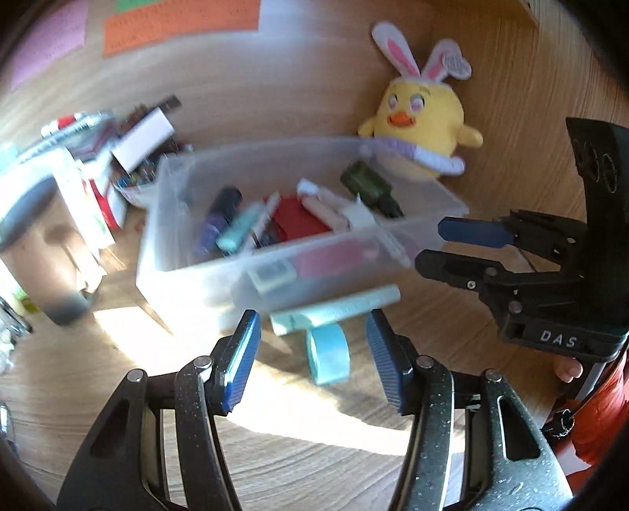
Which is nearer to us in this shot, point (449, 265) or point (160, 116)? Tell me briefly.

Between point (449, 265) and point (160, 116), the lens is nearest to point (449, 265).

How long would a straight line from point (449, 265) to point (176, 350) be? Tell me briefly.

Going straight from point (449, 265) to point (176, 350) covers 19.4 cm.

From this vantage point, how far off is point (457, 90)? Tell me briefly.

Measured from the camera, point (457, 90) is 29.1 cm away.

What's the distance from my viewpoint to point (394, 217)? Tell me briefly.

In camera coordinates, point (394, 217) has a depth of 26.4 cm.

